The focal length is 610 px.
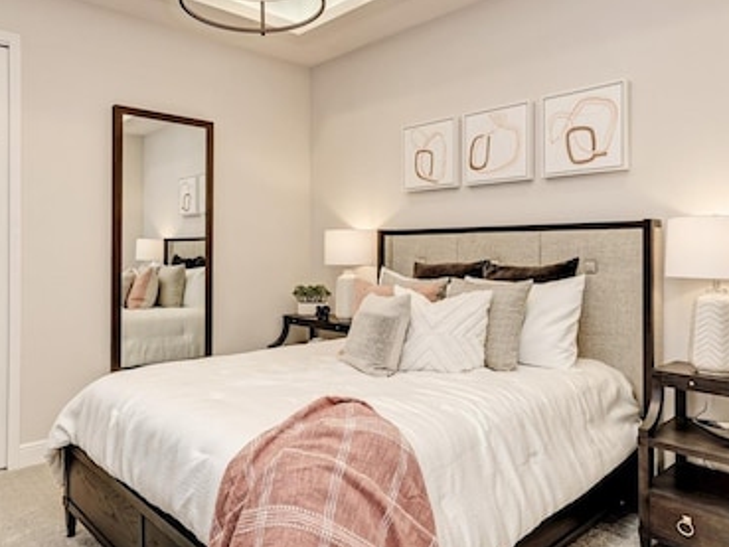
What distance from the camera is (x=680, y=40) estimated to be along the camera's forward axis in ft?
9.28

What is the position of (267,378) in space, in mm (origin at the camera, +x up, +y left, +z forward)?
(-416, 391, 2433)

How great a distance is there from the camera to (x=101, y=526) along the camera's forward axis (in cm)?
225

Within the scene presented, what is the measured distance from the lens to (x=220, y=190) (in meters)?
4.24

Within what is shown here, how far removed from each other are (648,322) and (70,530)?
2.71 metres

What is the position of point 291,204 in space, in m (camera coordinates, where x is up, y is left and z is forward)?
(0.54, 0.58, 4.69)

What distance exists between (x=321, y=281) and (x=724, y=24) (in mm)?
3044

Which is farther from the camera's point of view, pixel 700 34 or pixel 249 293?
pixel 249 293

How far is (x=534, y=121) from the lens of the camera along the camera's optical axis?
11.0 feet

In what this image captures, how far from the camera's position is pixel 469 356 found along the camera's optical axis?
8.72ft

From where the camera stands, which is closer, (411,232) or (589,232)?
(589,232)

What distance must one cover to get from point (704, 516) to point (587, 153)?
1.71m

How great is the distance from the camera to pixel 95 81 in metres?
3.56

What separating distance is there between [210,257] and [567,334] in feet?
7.96

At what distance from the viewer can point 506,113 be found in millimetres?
3454

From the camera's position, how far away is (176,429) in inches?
73.3

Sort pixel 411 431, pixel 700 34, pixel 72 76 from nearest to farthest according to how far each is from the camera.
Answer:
pixel 411 431, pixel 700 34, pixel 72 76

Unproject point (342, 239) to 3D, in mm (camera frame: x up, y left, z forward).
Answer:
(230, 153, 4093)

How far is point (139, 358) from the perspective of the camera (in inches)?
151

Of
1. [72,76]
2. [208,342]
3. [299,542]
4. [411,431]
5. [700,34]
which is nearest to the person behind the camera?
[299,542]

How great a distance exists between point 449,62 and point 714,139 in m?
1.60

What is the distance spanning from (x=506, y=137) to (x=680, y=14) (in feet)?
3.28
